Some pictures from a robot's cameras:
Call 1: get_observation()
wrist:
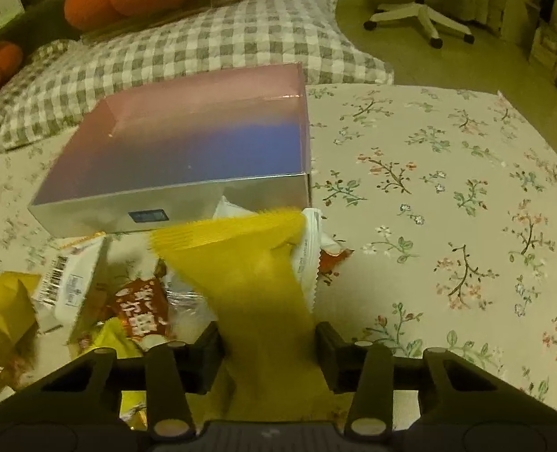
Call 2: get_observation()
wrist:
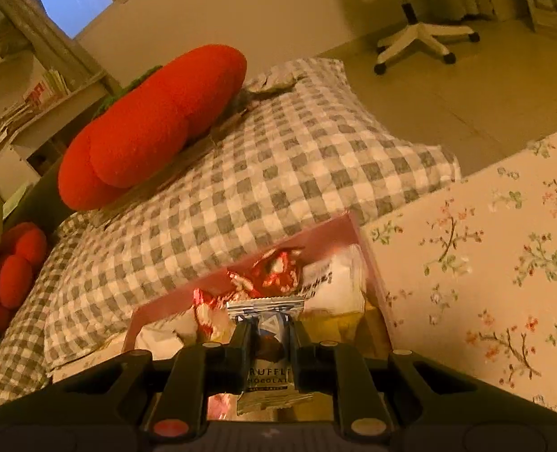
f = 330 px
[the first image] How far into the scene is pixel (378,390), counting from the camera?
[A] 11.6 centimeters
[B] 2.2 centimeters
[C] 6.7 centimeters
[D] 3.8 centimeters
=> [C] 6.7 centimeters
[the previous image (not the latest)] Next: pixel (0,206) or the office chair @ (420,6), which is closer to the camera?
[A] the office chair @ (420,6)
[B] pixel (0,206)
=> [B] pixel (0,206)
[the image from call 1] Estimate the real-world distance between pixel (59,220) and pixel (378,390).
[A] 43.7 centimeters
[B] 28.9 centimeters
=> [B] 28.9 centimeters
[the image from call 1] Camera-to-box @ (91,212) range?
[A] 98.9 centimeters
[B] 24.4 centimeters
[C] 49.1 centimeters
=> [B] 24.4 centimeters
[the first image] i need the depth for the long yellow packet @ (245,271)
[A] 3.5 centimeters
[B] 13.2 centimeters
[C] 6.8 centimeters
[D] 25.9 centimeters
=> [B] 13.2 centimeters
